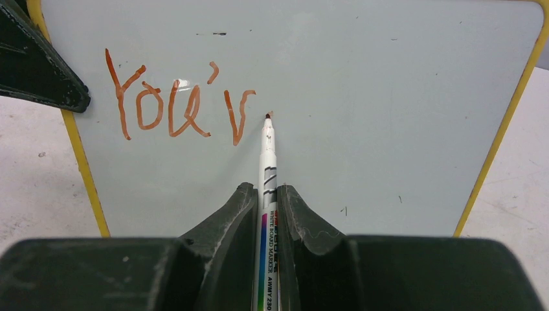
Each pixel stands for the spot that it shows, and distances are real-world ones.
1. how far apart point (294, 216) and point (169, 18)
12.4 centimetres
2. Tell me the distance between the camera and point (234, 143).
18.4 centimetres
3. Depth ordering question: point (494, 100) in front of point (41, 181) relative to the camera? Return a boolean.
True
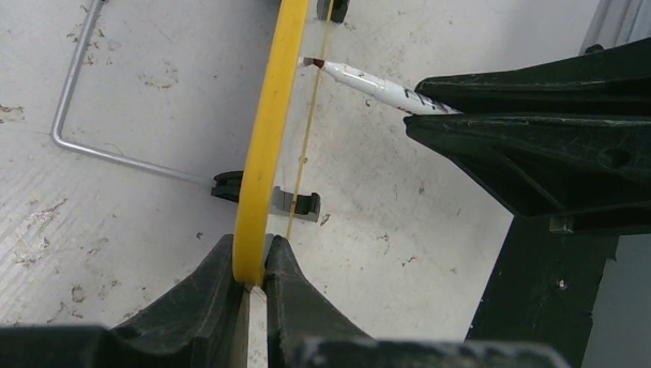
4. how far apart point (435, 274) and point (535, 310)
11.8 centimetres
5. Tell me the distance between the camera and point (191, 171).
28.1 centimetres
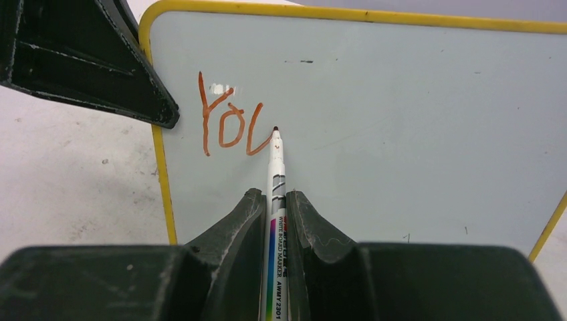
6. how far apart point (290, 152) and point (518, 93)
14.1 centimetres
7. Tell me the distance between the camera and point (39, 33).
13.6 centimetres
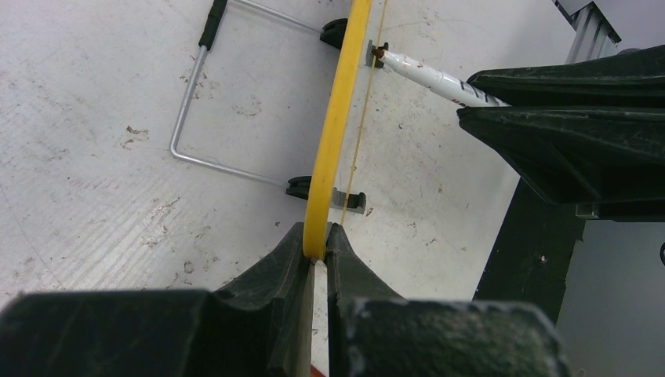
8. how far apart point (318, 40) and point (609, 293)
51.9 centimetres
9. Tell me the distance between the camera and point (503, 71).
15.3 centimetres
